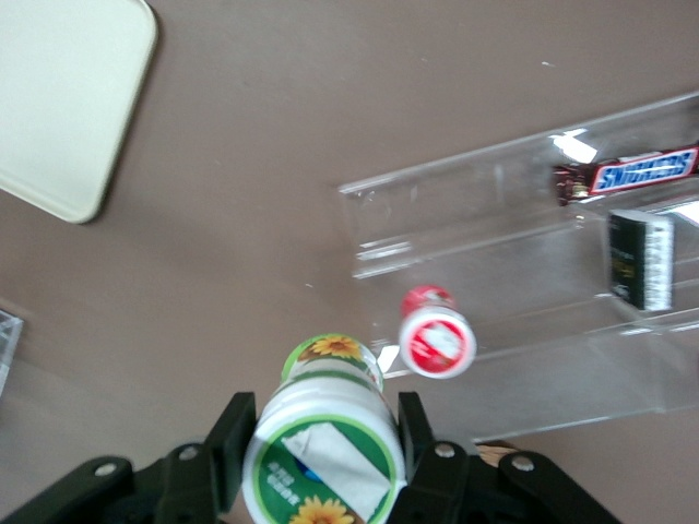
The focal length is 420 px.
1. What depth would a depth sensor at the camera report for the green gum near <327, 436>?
132 millimetres
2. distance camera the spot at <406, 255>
481 millimetres
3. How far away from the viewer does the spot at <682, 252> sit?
442 millimetres
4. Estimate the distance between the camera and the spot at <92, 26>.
452 millimetres
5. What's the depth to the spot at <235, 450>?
122 millimetres
